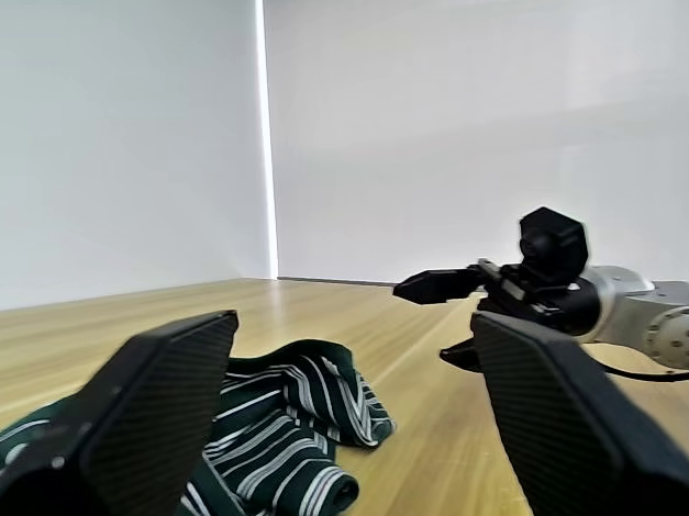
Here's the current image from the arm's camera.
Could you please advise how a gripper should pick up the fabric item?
Gently pinch a raised fold.
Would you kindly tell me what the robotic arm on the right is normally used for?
It is normally used for gripping and moving objects.
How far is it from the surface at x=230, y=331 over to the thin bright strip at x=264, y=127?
approx. 41.5 inches
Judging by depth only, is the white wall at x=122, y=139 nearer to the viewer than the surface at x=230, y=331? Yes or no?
no
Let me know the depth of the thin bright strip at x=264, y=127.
approx. 41.0 inches
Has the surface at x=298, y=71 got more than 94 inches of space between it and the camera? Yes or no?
no
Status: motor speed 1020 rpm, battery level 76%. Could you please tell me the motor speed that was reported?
1020 rpm.
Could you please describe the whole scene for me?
A crumpled dark cloth with pale stripes lies on a light wooden surface, between the black fingers of a gripper in the foreground. Another robot arm with a black gripper reaches in from the right. Plain white walls or panels stand behind, with a bright vertical gap between them.
